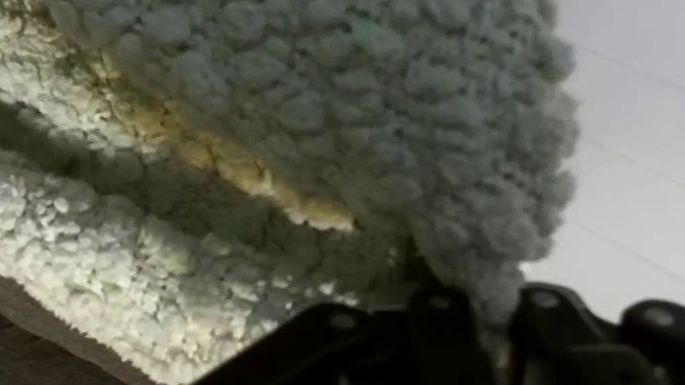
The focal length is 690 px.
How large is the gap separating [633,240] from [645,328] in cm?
68.1

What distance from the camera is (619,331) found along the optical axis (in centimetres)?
12.4

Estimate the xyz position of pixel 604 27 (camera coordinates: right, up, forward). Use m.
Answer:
(0.259, 0.163, 0.689)

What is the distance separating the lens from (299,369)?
0.105 meters

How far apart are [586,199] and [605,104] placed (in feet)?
0.353

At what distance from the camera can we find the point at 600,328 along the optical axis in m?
0.127

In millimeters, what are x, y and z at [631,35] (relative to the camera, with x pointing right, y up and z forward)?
(281, 153, 678)

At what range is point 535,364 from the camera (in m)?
0.114

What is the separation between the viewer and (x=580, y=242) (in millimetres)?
782

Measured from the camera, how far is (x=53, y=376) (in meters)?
0.688

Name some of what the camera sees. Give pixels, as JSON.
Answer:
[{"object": "blanket", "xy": [285, 19]}]

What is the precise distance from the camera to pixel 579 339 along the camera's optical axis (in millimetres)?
115

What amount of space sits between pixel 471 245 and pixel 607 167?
25.98 inches

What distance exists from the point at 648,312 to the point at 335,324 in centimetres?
5.4

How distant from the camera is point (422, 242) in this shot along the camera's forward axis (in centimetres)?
13.1
